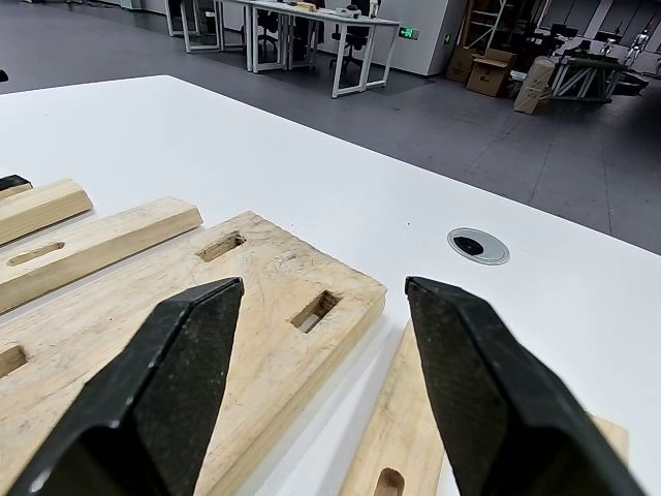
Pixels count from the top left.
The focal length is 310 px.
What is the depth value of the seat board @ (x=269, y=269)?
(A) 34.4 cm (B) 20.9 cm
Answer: B
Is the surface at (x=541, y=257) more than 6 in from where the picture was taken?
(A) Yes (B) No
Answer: A
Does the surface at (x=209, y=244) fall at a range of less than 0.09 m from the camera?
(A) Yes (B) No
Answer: B
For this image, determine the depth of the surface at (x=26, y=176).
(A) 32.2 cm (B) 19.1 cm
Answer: A
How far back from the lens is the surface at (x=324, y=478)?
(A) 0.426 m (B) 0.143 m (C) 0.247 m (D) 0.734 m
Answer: B
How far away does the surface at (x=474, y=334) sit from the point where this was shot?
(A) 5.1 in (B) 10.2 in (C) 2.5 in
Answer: C
